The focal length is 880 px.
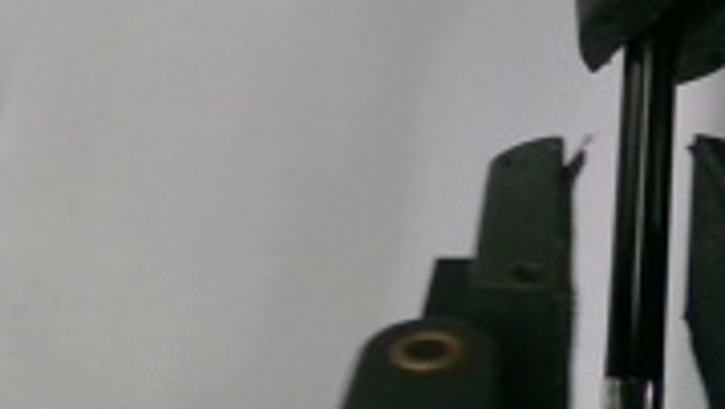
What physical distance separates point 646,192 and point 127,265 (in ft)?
0.578

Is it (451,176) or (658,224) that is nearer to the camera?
(658,224)

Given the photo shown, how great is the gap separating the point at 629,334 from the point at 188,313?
162 mm

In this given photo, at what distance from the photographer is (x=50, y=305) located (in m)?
0.246

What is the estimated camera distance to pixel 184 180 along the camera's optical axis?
0.796 feet

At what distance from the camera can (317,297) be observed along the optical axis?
226mm

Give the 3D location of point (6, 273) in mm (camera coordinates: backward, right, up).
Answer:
(-252, -90, -17)

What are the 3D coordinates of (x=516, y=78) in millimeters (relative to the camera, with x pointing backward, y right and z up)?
(-221, 40, 32)

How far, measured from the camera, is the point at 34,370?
0.802 ft

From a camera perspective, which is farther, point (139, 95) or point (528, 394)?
point (139, 95)

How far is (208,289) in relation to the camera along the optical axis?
0.235 meters

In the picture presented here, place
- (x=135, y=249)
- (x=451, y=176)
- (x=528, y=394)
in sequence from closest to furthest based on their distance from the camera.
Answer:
(x=528, y=394)
(x=451, y=176)
(x=135, y=249)

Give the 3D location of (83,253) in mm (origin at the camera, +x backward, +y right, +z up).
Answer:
(-247, -70, -12)

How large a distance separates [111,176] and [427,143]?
0.085 meters

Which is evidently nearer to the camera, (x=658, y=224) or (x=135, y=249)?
(x=658, y=224)

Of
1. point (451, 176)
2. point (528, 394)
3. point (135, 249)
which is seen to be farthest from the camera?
point (135, 249)

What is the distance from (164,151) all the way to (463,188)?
0.267 ft

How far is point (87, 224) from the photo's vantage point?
0.248 metres

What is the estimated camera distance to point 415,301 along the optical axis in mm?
219

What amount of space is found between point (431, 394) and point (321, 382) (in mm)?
158

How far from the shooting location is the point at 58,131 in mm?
256

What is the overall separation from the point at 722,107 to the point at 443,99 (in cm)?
7.1

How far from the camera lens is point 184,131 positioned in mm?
245
